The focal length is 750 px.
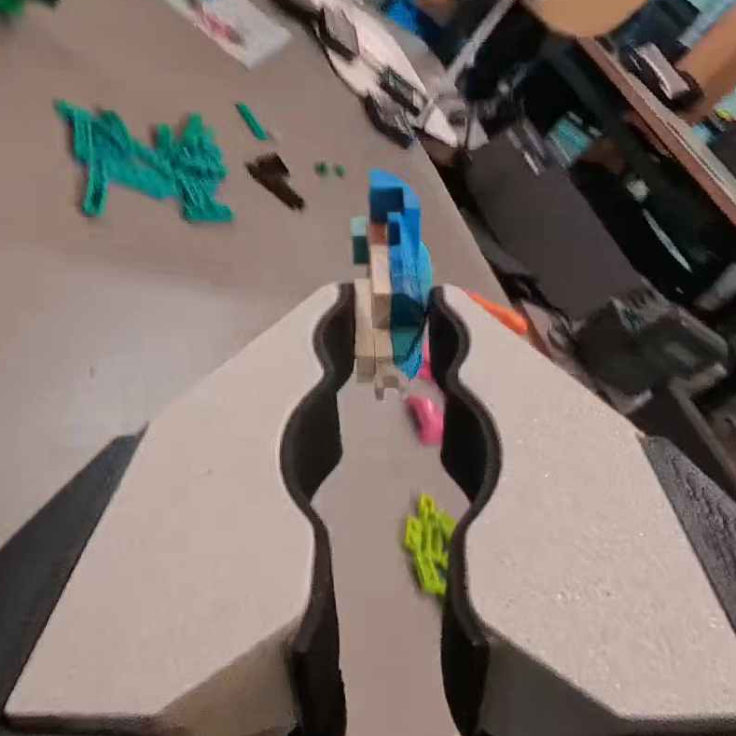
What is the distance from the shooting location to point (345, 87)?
2.194ft

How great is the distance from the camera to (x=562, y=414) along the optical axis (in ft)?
0.324

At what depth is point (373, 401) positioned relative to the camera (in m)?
0.381

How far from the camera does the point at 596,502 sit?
8.5 centimetres

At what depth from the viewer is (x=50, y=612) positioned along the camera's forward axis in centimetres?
7.5

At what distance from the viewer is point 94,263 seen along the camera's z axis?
1.033 ft

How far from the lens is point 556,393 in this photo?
0.103 metres

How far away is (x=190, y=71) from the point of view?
19.18 inches
